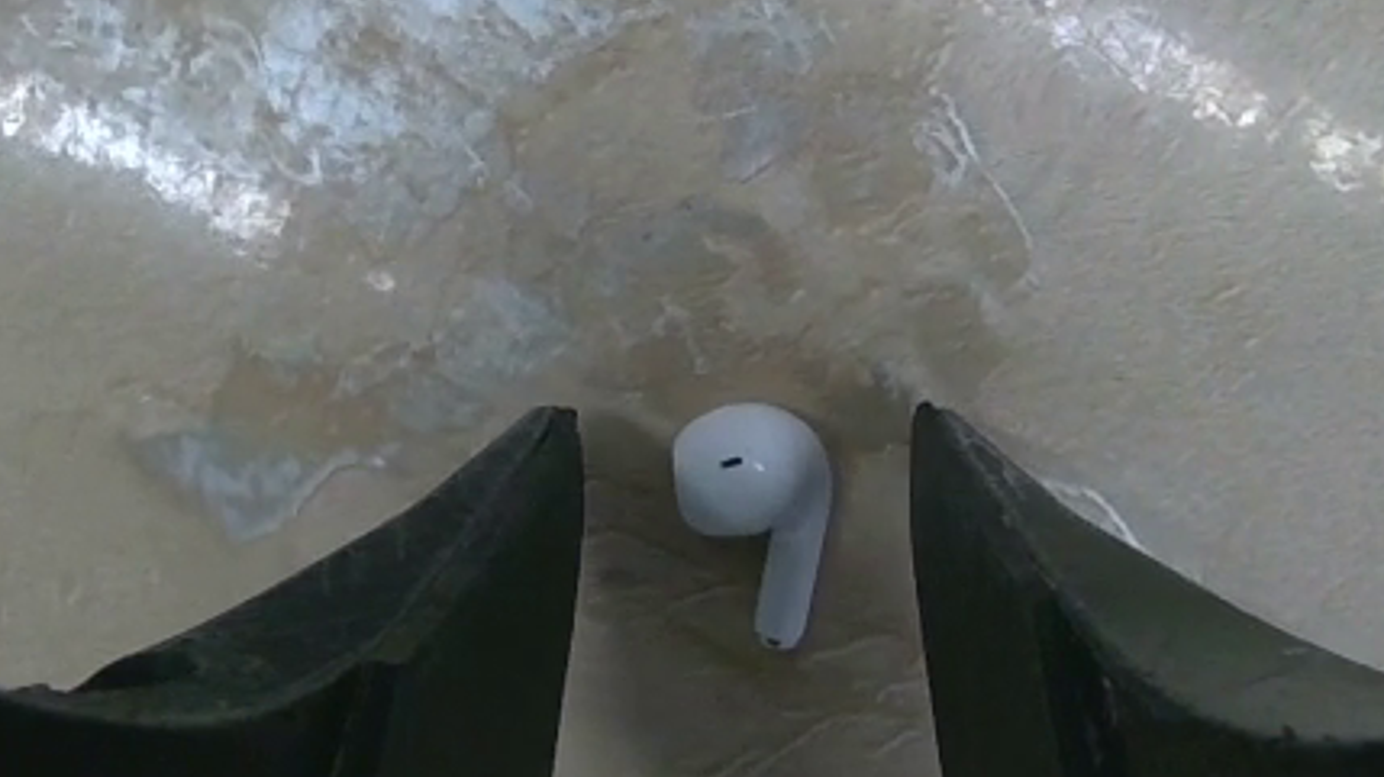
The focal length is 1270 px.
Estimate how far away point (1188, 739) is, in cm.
5.5
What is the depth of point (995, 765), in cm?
9.4
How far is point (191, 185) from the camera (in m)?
0.153
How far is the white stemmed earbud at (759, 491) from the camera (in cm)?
16.1
